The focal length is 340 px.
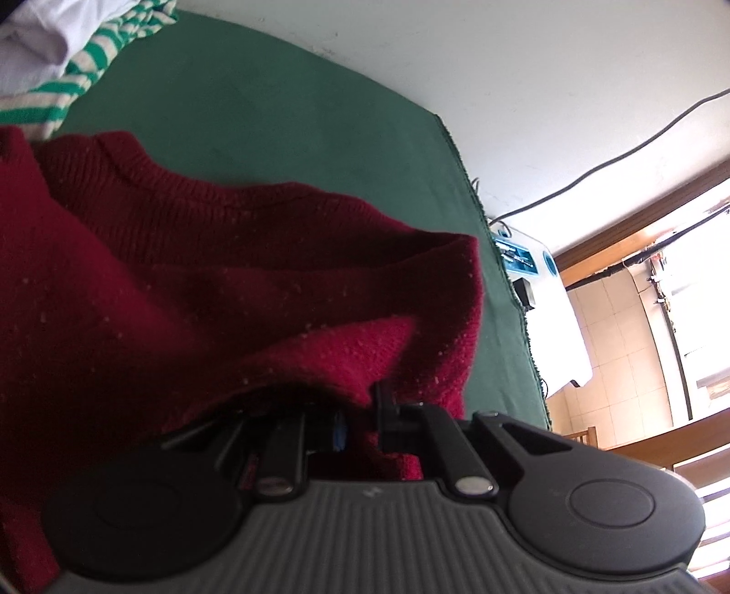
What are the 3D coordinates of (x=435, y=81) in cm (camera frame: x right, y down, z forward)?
(9.2, -31.3, 39.8)

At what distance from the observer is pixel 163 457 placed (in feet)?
0.212

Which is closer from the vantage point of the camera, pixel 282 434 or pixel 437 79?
pixel 282 434

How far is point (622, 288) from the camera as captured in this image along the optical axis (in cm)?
163.7

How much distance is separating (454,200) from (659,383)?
7.339ft

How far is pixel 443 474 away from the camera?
2.73 inches

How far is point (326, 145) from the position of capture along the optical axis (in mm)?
223

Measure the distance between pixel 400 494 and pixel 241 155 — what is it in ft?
0.606

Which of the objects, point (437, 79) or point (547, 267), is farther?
point (547, 267)

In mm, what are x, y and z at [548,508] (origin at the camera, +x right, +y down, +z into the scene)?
(36, 40, 53)

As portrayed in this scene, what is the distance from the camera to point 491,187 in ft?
2.141

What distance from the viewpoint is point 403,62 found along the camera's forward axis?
359 mm

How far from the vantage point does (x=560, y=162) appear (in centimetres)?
60.9

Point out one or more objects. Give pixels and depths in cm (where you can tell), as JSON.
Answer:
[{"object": "green-and-white striped garment", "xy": [87, 82]}, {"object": "power strip", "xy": [524, 261], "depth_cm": 75.8}, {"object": "sweater", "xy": [205, 283]}]

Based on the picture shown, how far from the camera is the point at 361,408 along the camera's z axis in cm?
10.8

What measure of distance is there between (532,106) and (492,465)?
1.929ft

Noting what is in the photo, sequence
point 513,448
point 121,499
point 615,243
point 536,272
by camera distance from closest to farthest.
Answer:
point 121,499
point 513,448
point 536,272
point 615,243
